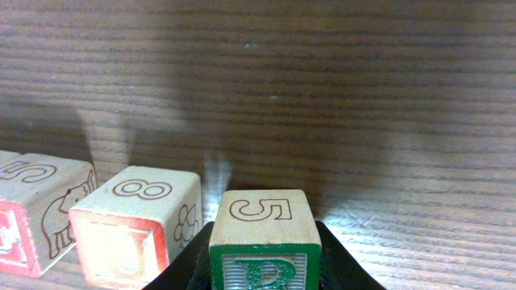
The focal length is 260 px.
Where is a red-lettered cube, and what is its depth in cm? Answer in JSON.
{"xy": [33, 213], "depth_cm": 8.1}
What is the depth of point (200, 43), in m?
0.083
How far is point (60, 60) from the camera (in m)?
0.091
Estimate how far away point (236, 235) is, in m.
0.073
